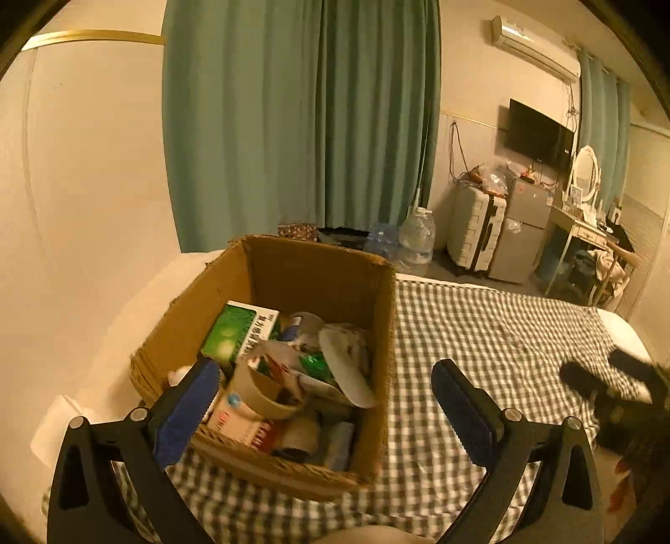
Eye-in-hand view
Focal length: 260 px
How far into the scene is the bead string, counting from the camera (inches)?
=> not in view
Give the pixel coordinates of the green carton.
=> column 239, row 331
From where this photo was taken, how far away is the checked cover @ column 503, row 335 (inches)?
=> about 15.8 inches
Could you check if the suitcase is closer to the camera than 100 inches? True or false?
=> true
